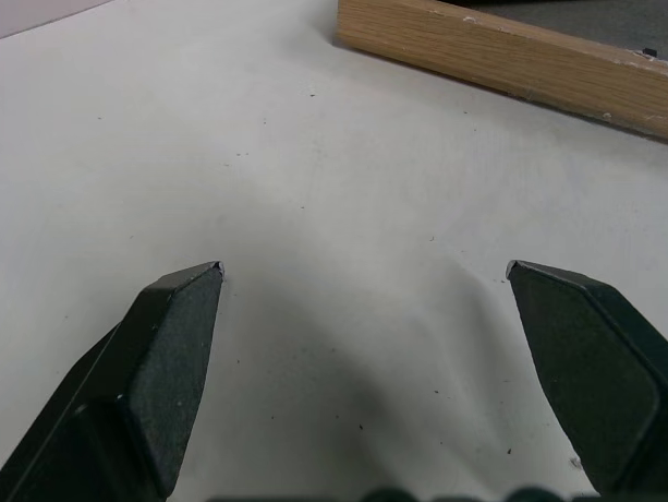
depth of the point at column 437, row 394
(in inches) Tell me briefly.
The camera is 4.1in from the point at column 437, row 394.

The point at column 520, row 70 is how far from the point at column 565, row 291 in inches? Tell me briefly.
I get 5.0in.

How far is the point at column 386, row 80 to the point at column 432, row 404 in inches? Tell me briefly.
roughly 5.5in

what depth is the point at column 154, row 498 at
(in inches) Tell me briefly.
The depth is 2.7in.

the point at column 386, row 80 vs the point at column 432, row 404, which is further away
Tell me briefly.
The point at column 386, row 80.

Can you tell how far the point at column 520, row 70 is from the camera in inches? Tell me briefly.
Roughly 6.8in from the viewpoint.

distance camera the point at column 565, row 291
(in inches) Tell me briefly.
I'd say 3.2in.

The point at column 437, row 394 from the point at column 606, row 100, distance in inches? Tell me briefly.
It's about 5.6in.

